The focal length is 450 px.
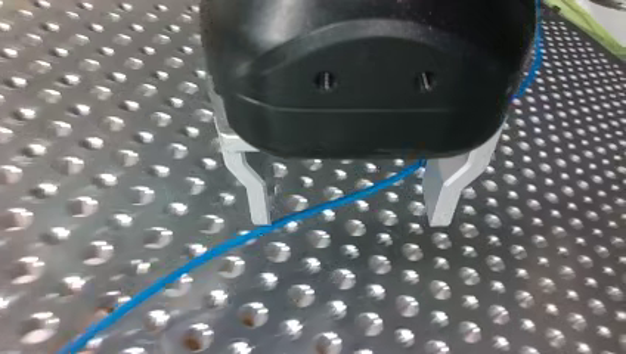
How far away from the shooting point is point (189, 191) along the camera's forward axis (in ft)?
0.591

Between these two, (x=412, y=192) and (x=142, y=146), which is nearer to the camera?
(x=142, y=146)

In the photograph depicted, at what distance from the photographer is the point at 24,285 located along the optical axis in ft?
0.445

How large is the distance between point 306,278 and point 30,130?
4.74 inches

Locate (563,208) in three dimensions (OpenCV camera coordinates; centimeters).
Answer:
(14.4, 1.0, 26.6)

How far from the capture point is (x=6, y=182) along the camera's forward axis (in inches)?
6.12

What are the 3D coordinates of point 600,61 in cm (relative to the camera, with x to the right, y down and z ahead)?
(29.6, -13.6, 47.1)

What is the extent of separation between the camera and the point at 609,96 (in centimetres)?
41.3

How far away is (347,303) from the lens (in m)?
0.171

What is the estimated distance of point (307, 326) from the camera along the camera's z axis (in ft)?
0.523

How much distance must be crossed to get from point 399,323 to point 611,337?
113 mm

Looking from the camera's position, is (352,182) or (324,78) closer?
(324,78)

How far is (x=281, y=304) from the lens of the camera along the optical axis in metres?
0.161

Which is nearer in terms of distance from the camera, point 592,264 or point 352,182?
point 352,182

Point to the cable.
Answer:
(223, 251)

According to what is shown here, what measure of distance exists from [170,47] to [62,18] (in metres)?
0.052

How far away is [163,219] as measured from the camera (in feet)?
0.550

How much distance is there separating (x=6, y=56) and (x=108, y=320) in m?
0.135
